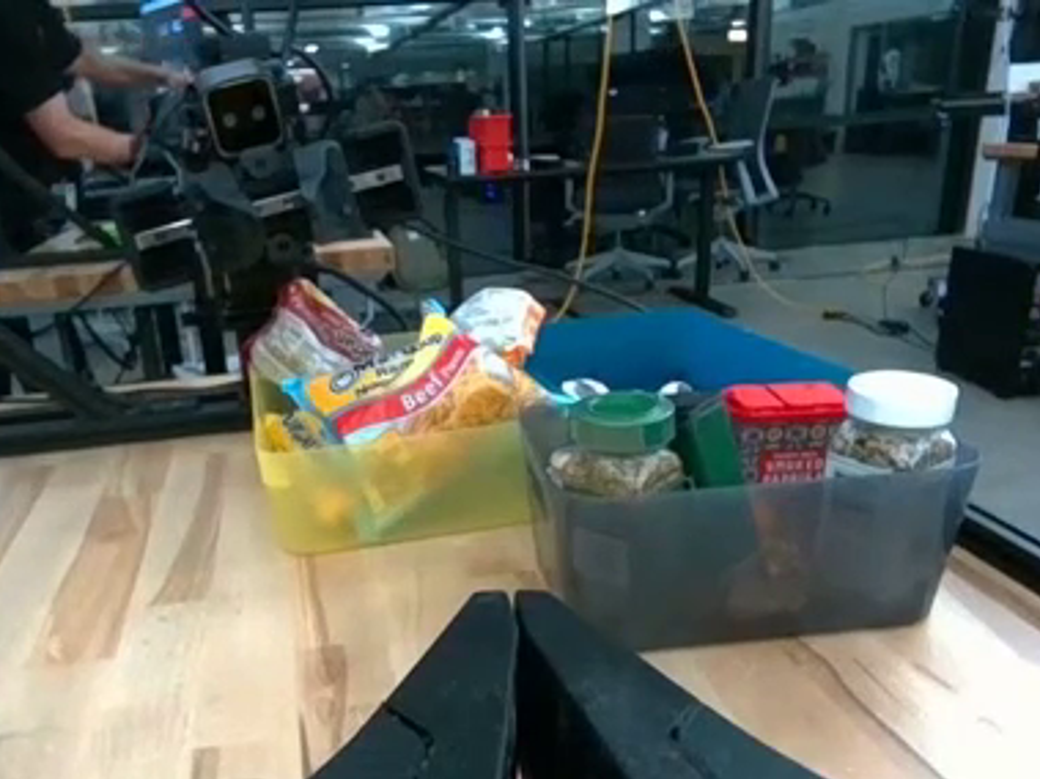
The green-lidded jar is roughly 5.4 cm across.
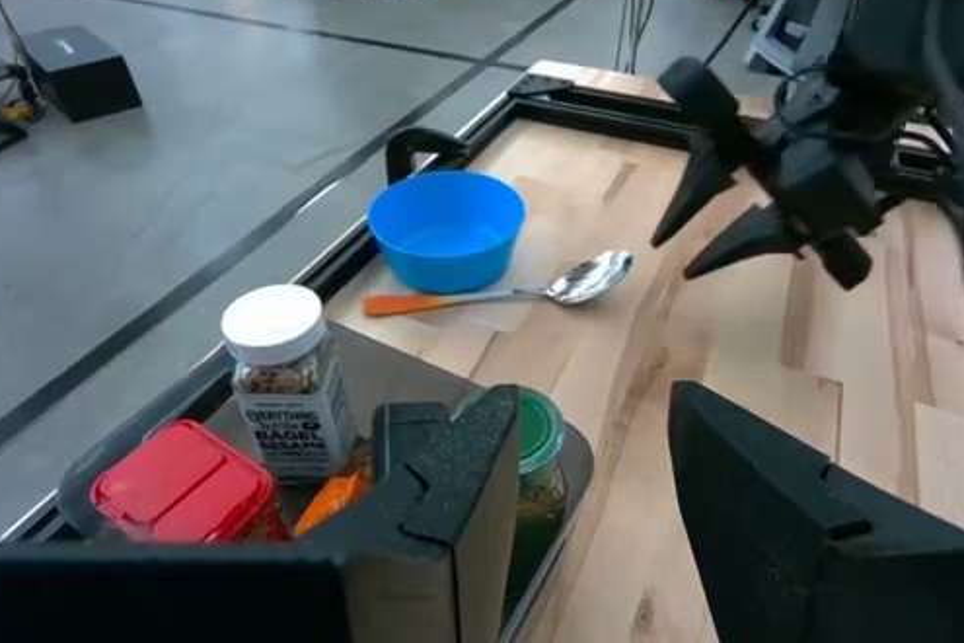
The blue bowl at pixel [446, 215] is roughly 11.2 cm across.
